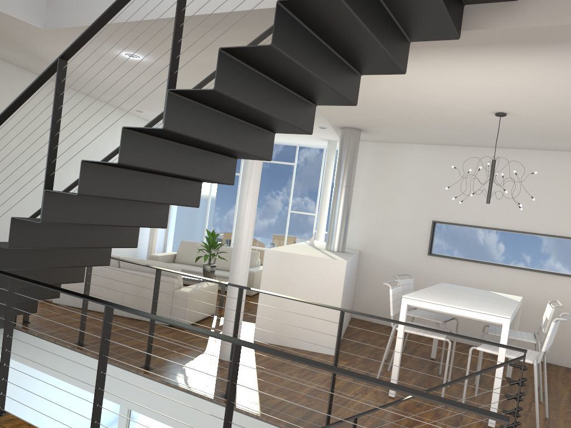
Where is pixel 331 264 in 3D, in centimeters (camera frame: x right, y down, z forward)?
(41, 34, 437)

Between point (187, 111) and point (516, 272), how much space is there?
14.3ft

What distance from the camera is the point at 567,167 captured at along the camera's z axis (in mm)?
5107

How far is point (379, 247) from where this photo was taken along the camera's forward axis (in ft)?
19.8

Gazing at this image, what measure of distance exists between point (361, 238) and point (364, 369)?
2.32 meters

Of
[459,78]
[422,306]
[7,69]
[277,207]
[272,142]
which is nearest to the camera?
[272,142]

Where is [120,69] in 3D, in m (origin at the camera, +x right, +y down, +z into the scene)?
(-1.65, -1.58, 4.96)

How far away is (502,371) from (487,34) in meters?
2.05

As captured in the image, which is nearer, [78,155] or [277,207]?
[78,155]

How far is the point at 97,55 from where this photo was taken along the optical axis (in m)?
4.53

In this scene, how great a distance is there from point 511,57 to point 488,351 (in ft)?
6.24

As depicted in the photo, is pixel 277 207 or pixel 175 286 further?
pixel 277 207

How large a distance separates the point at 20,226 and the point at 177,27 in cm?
139

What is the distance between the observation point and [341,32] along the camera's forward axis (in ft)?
6.86

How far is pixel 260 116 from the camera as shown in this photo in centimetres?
243

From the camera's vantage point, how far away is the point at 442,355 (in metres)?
4.19

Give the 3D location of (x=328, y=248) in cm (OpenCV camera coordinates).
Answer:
(47, 23, 543)

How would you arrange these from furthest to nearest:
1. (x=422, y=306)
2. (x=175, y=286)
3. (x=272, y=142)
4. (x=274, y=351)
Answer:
(x=175, y=286), (x=422, y=306), (x=272, y=142), (x=274, y=351)

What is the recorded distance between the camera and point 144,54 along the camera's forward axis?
4291 mm

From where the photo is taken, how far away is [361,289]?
613 centimetres

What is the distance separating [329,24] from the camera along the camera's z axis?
2.02m

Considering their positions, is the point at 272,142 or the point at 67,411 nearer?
the point at 272,142

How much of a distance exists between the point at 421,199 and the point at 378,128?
3.69 feet
